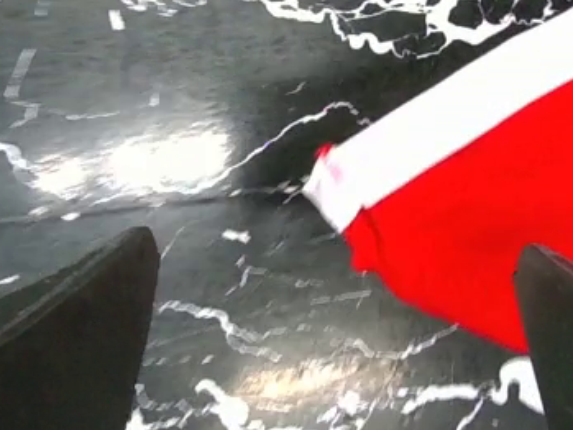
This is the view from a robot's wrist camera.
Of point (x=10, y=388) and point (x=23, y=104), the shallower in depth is point (x=10, y=388).
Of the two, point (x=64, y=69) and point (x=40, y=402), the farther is point (x=64, y=69).
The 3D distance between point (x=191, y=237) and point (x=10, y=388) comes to 5 in.
